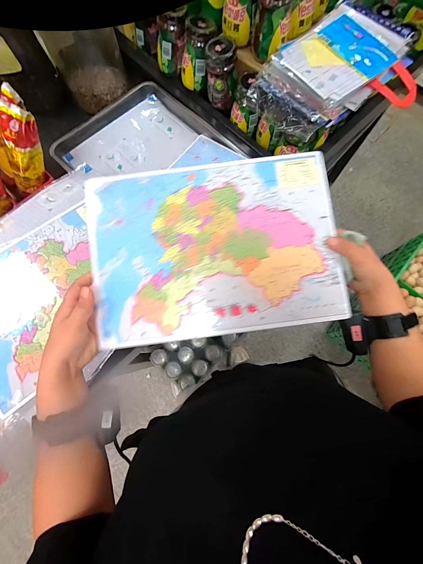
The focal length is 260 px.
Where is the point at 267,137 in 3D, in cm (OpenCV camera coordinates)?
(15.8, -40.9, 72.2)

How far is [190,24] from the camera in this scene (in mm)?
618

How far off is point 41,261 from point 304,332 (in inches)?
48.70

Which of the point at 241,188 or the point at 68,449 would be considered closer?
the point at 68,449

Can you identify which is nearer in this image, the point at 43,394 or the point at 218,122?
the point at 43,394

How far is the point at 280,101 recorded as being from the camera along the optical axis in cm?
59.6

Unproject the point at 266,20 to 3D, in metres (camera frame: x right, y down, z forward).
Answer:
(0.126, -0.594, 0.582)

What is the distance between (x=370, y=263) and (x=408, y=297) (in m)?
0.948

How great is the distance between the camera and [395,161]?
1.627 m

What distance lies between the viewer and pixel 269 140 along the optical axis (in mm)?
727

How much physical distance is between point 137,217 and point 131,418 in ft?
3.718

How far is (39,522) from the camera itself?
11.37 inches

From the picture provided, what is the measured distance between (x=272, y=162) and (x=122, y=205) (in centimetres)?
24.1

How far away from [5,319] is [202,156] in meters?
0.600

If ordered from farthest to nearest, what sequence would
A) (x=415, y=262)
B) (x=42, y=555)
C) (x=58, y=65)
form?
(x=415, y=262) > (x=58, y=65) > (x=42, y=555)

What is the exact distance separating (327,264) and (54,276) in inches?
18.72

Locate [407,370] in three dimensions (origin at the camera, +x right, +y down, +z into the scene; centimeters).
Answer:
(28.7, 13.0, 37.4)

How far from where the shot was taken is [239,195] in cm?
39.6

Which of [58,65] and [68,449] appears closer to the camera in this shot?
[68,449]

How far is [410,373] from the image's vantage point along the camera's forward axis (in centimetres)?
37.1

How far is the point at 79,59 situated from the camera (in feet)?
2.192

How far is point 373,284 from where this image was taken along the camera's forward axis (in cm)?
38.9

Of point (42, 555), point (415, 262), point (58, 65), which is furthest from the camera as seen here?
point (415, 262)
